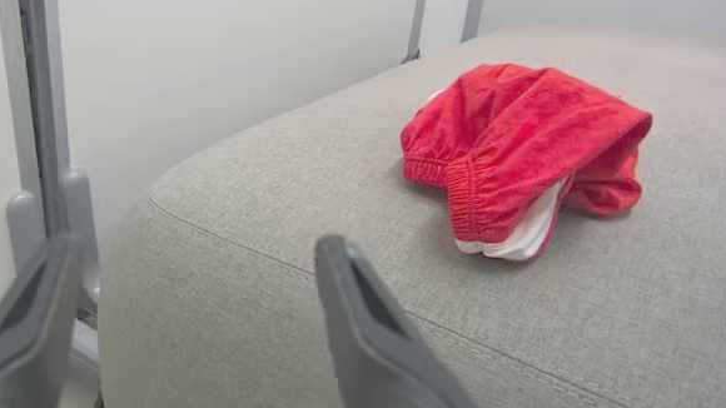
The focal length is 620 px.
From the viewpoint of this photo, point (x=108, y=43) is 0.678 meters away.
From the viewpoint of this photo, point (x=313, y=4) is 1.082 meters away.
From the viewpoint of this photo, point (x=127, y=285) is 0.447 meters away.
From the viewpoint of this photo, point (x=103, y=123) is 0.708 meters away.
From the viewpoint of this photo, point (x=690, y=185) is 0.475 meters away.
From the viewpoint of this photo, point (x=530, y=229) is 0.366 meters away.
